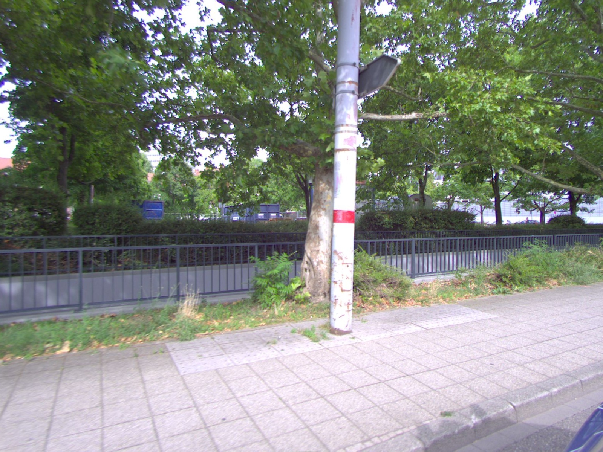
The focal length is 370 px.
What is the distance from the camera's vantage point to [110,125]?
9871 mm

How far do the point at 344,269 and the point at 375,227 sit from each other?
31.3 feet

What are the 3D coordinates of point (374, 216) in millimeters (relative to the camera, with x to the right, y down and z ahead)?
(2936, -371, 14986)

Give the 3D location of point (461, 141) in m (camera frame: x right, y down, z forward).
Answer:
(5.68, -2.89, 13.11)

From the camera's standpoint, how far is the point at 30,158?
14.8 meters

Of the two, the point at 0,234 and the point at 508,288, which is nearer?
the point at 508,288

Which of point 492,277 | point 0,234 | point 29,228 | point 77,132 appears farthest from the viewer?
point 77,132

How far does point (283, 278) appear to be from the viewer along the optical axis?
6.92 meters

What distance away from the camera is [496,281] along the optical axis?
7.36 meters

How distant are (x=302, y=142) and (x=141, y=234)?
225 inches

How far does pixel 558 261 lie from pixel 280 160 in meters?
8.10

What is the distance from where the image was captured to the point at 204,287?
34.8 ft

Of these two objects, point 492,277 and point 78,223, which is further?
point 78,223

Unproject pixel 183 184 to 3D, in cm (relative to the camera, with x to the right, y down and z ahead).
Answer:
(-401, -137, 1282)

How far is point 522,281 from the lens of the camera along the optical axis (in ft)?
24.4

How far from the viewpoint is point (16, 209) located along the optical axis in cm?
968

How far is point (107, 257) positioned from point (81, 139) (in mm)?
5592

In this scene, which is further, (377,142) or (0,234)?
(377,142)

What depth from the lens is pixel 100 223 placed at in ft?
34.5

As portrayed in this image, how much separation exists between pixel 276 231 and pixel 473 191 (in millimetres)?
27480

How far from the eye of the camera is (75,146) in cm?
1482

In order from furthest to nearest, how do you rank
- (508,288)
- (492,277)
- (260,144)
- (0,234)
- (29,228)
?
1. (29,228)
2. (0,234)
3. (492,277)
4. (508,288)
5. (260,144)

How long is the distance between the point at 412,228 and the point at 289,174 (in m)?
5.75
